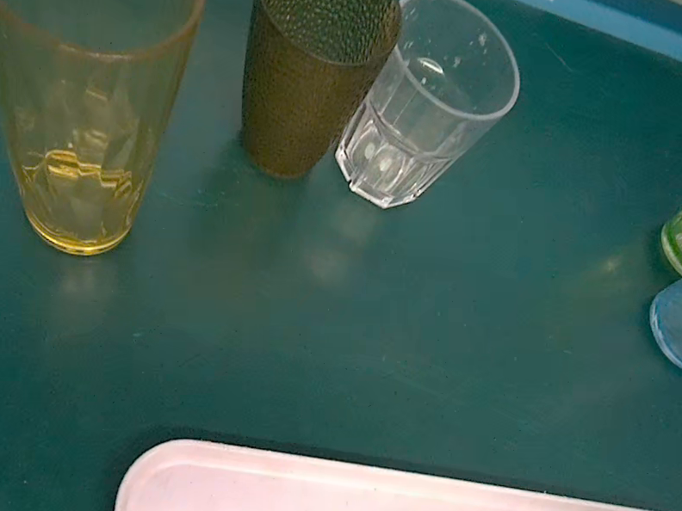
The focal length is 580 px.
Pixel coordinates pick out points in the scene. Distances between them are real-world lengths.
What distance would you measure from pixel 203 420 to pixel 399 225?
19.0 centimetres

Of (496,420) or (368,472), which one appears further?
(496,420)

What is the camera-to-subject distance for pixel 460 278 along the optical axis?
1.358ft

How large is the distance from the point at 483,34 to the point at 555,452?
9.56 inches

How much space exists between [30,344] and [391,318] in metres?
0.212

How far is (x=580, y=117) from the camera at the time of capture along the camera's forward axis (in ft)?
1.822

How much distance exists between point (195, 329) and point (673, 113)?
0.508m

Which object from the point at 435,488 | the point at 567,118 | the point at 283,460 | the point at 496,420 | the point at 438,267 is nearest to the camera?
the point at 283,460

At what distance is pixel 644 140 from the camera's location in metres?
0.581

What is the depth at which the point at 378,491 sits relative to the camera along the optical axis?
310 millimetres

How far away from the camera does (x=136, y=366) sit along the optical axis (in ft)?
0.944

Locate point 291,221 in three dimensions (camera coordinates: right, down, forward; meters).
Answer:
(-0.033, -0.016, 0.374)

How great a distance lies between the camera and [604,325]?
0.453 metres

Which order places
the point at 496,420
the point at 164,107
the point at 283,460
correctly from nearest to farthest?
the point at 164,107 → the point at 283,460 → the point at 496,420

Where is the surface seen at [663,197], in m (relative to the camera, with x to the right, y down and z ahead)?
(0.265, -0.036, 0.554)

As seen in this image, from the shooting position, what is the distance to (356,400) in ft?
1.099

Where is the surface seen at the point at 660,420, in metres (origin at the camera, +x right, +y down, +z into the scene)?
(0.224, 0.114, 0.434)

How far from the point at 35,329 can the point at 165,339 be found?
66 millimetres

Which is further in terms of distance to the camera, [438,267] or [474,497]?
[438,267]

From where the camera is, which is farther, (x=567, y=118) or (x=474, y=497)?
(x=567, y=118)

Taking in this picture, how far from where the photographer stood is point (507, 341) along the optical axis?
1.334 ft

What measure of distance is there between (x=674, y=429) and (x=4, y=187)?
465mm

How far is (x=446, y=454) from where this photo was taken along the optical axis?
13.56 inches
